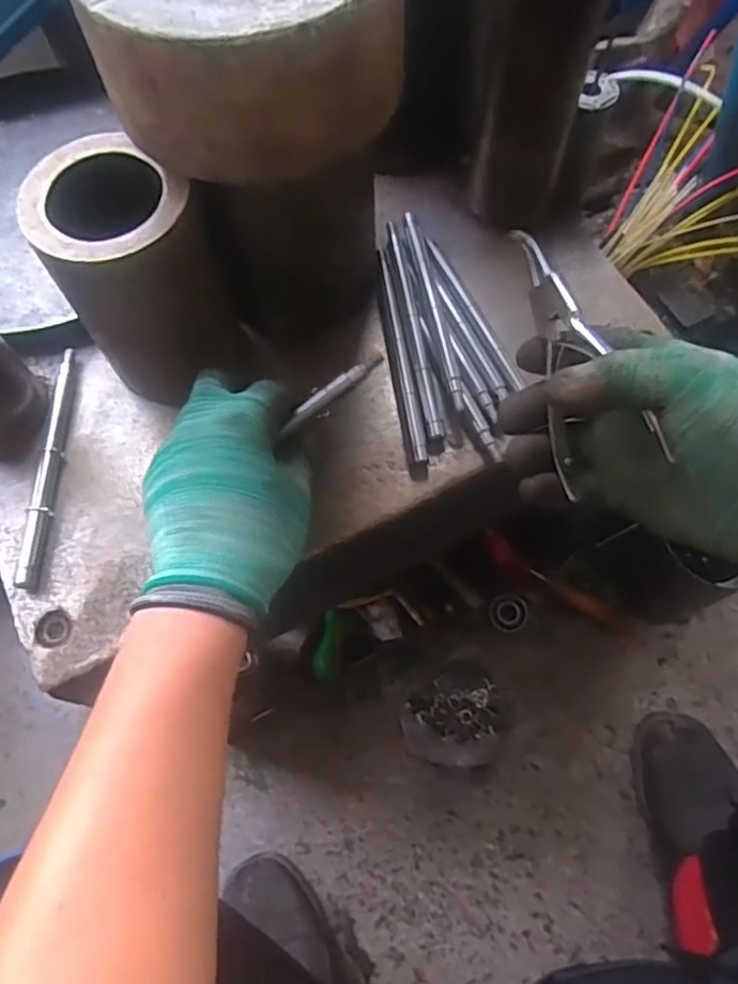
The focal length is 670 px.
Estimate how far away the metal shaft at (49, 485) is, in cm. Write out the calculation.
Edges: (73, 350), (25, 591)
True size ≈ 15.6 cm
Size in pixels = √((73 - 25)² + (591 - 350)²) = 246 px
Depth = focal length × true size / size in pixels = 670 × 15.6 / 246 = 42.5 cm
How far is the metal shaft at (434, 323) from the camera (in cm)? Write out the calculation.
Edges: (407, 212), (460, 413)
True size ≈ 14.2 cm
Size in pixels = √((460 - 407)² + (413 - 212)²) = 208 px
Depth = focal length × true size / size in pixels = 670 × 14.2 / 208 = 45.7 cm
